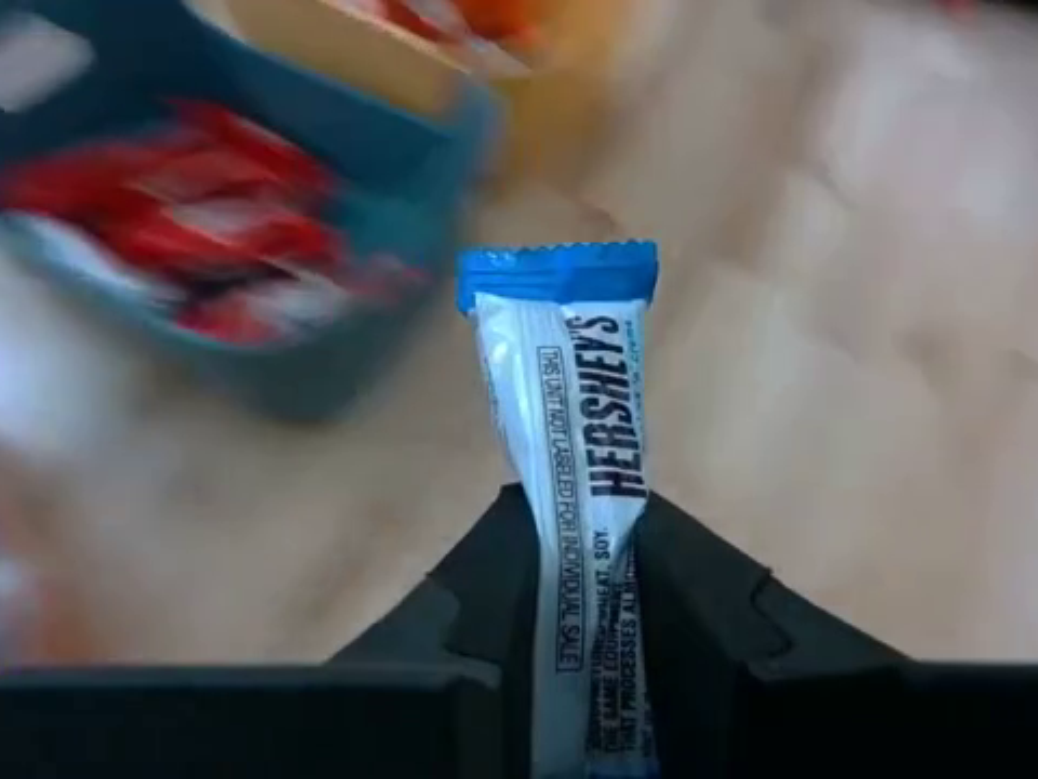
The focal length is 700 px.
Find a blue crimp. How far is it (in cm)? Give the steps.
Location: (576, 271)
Edges: (460, 281), (656, 269)
Apparent span = sqrt((656 - 460)**2 + (281 - 269)**2) = 196 px
Physical span ~ 3.2 cm
Distance = focal length * physical span / apparent span = 700 * 3.2 / 196 = 11.4 cm
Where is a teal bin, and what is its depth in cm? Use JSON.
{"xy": [407, 161], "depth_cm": 29.5}
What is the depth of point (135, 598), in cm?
23.2
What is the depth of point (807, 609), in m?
0.068
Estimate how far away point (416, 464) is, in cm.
25.9
